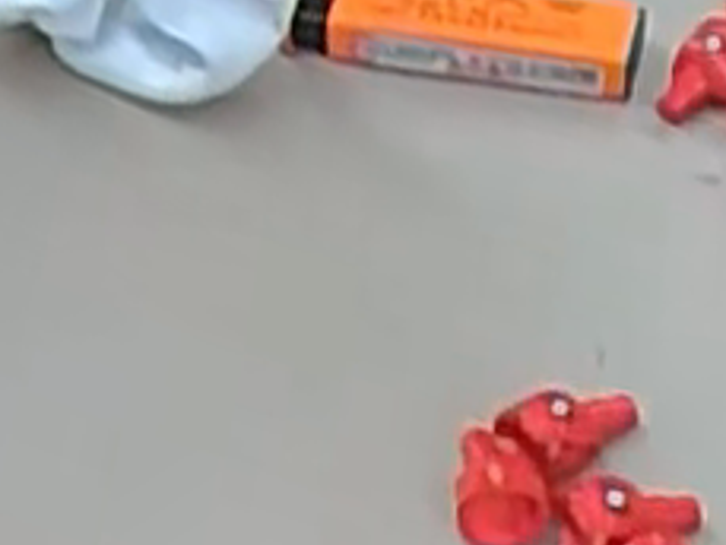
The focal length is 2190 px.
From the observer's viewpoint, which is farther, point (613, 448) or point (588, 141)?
point (588, 141)

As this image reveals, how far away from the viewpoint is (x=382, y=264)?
1.471ft

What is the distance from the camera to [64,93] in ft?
1.598

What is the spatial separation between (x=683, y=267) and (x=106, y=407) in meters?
0.119

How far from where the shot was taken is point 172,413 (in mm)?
436

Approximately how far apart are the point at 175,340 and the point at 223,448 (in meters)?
0.028

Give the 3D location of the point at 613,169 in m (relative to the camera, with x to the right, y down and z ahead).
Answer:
(0.053, -0.022, 0.461)

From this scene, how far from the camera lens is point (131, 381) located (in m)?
0.442

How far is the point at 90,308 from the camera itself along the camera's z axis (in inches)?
17.87

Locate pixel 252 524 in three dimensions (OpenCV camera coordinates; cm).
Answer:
(-2.1, 4.8, 41.7)

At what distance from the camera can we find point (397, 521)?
0.408 m

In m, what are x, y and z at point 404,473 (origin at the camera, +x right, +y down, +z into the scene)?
(0.008, 0.038, 0.412)

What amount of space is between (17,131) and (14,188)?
0.015 metres

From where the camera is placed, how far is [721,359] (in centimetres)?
42.2

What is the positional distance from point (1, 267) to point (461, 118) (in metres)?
0.103

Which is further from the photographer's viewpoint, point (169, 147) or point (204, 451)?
point (169, 147)

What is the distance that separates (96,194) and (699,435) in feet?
0.468

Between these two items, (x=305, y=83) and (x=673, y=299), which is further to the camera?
(x=305, y=83)

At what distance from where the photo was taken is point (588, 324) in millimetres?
431

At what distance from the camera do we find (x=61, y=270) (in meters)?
0.461

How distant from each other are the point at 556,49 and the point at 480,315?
0.067m
